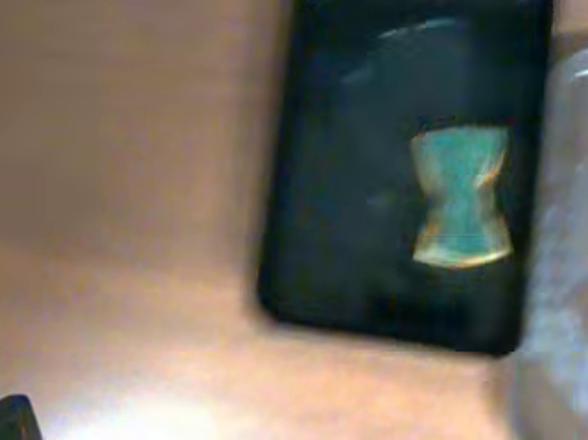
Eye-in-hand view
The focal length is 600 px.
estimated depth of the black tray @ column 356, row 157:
44.3 cm.
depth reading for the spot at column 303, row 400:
43.9 cm.
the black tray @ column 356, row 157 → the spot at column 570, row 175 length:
15.3 cm.
